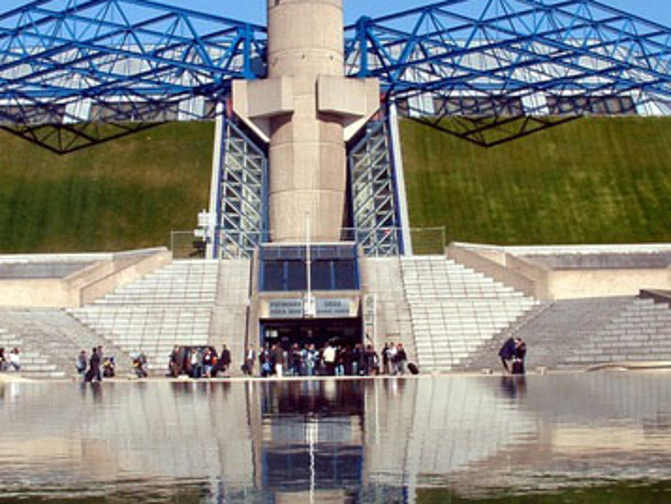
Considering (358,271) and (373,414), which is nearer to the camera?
(373,414)

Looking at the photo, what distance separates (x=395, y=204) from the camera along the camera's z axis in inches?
2917

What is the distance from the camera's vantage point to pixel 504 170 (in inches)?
3088

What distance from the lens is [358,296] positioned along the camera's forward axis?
57.0m

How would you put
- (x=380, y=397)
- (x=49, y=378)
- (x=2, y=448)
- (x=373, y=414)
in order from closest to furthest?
1. (x=2, y=448)
2. (x=373, y=414)
3. (x=380, y=397)
4. (x=49, y=378)

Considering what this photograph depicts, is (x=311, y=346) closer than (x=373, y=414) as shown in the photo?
No

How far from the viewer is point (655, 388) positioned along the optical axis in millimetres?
31827

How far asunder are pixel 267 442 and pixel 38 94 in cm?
6232

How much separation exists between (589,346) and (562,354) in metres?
1.00

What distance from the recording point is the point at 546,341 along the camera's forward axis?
166 feet

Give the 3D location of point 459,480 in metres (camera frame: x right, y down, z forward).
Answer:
(1.34, 2.47, 14.38)

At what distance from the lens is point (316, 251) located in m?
63.8

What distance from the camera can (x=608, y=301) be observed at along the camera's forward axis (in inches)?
2152

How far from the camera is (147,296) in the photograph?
60.7 meters

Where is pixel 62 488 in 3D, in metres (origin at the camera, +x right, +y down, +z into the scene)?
(-2.96, 2.56, 14.32)

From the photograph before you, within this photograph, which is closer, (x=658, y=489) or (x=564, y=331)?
(x=658, y=489)

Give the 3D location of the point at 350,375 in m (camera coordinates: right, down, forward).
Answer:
(0.56, 4.62, 49.76)

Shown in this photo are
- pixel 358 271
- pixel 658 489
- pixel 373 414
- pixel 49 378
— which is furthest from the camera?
pixel 358 271

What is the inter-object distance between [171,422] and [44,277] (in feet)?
153

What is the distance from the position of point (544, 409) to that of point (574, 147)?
185 feet

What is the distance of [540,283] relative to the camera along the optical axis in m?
57.4

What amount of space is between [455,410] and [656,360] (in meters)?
22.3

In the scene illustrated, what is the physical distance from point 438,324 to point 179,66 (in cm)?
2784
